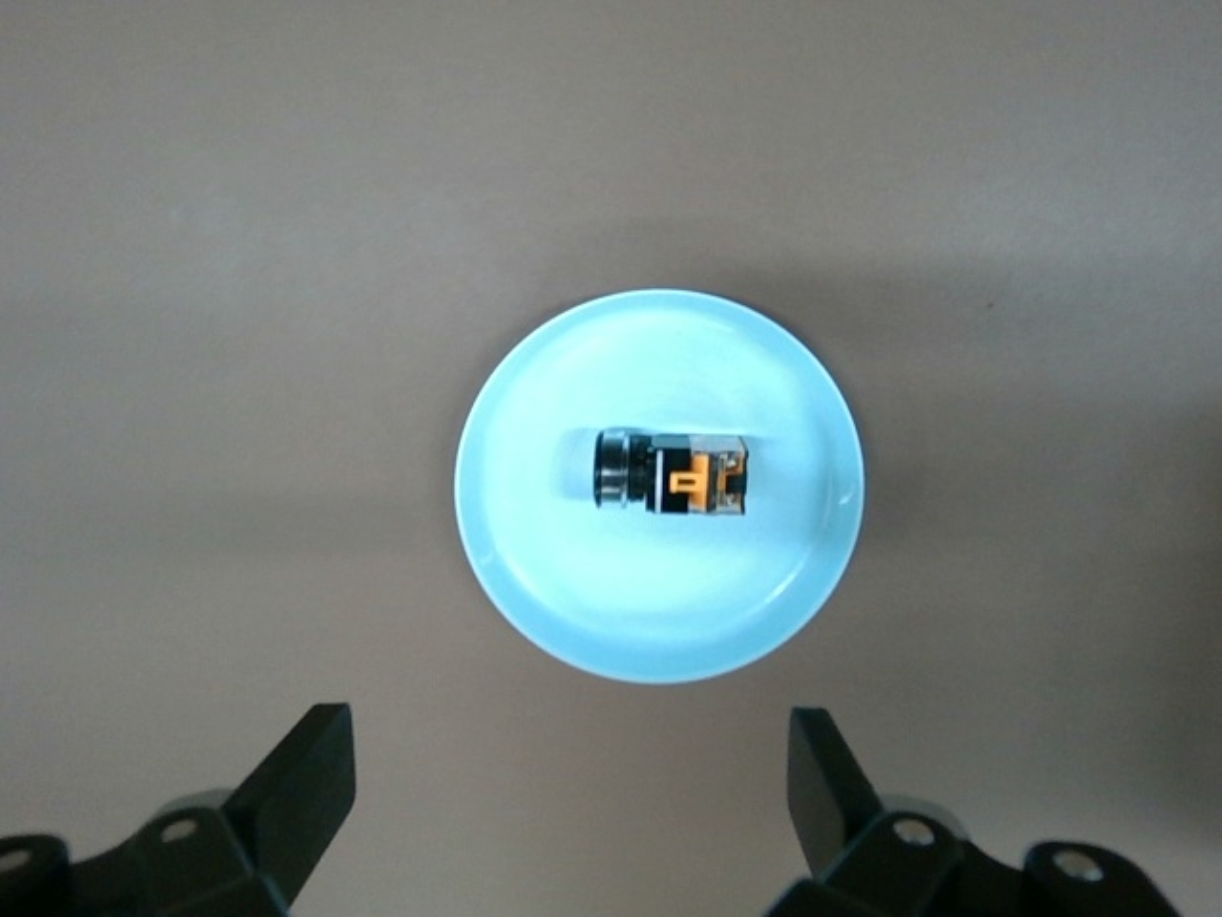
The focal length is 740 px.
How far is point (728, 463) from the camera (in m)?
0.315
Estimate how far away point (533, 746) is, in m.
0.392
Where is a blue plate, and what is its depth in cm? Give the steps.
Position in the image: (634, 593)
Endpoints: (455, 486), (862, 486)
Size in pixels = 862 - 455 = 407 px
Actual size ≈ 18.5 cm
Distance from the camera = focal length * actual size / size in pixels = 740 * 18.5 / 407 = 33.6 cm
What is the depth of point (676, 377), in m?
0.336
